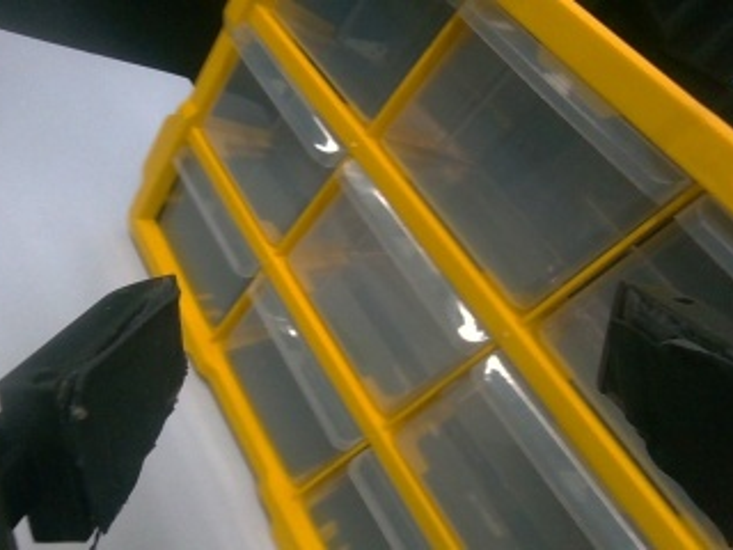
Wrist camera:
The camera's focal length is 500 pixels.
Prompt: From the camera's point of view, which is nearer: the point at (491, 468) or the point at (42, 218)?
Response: In the comparison between the point at (491, 468) and the point at (42, 218), the closer to the camera is the point at (491, 468).

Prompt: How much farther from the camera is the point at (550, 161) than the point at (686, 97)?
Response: The distance from the camera to the point at (550, 161) exceeds that to the point at (686, 97) by 0.04 m.

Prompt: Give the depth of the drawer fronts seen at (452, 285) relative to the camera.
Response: The drawer fronts seen at (452, 285) appears at a camera distance of 0.23 m.

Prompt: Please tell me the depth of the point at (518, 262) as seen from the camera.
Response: From where the picture was taken, the point at (518, 262) is about 0.22 m away.

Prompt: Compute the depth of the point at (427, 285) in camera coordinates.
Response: The z-distance from the camera to the point at (427, 285) is 0.24 m.

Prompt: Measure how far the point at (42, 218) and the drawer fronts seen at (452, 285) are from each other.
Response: The distance of the point at (42, 218) from the drawer fronts seen at (452, 285) is about 0.31 m.

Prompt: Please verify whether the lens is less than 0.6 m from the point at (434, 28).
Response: Yep

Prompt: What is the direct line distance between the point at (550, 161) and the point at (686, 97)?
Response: distance from the point at (550, 161) to the point at (686, 97) is roughly 0.05 m

